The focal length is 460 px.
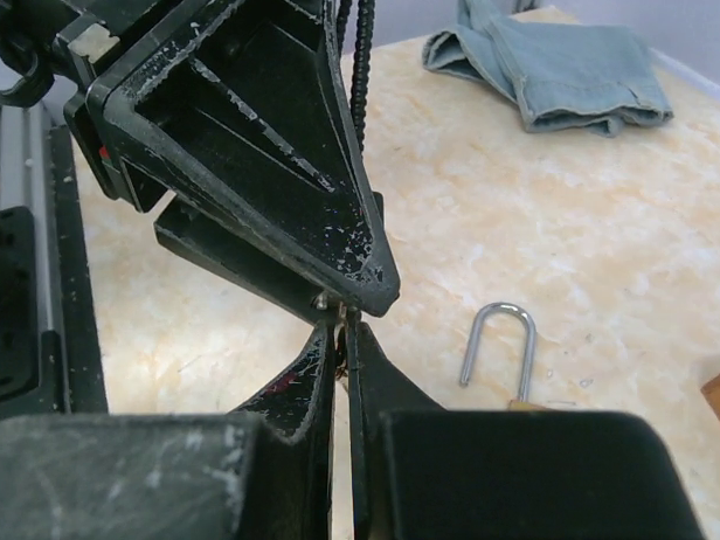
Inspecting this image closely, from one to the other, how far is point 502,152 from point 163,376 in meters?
0.385

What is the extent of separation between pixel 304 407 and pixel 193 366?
0.279 metres

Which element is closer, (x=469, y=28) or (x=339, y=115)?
(x=339, y=115)

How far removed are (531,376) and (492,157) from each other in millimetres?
245

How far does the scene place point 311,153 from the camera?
0.127m

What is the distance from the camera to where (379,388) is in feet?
0.293

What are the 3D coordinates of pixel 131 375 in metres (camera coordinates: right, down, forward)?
(-0.165, 0.076, 0.328)

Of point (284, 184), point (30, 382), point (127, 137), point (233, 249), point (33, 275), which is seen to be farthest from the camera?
point (33, 275)

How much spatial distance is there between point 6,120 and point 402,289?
50.3cm

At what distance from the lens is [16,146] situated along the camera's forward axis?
19.39 inches

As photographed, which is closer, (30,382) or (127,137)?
(127,137)

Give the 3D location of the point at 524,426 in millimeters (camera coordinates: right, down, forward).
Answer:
(12, 12, 34)

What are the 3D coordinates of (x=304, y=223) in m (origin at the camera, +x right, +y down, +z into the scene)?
(-0.015, -0.012, 0.121)

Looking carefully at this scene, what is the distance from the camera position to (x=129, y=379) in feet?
1.070

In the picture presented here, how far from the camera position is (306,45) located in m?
0.134

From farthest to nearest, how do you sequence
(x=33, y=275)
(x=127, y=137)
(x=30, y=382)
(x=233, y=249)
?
(x=33, y=275)
(x=30, y=382)
(x=233, y=249)
(x=127, y=137)

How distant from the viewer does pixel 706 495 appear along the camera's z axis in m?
0.276

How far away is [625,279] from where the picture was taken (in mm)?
377

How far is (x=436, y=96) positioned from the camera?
0.547 meters

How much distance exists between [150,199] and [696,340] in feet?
1.258

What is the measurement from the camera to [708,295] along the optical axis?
1.204 feet

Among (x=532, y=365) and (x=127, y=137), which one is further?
(x=532, y=365)

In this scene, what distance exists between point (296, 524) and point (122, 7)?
120 mm
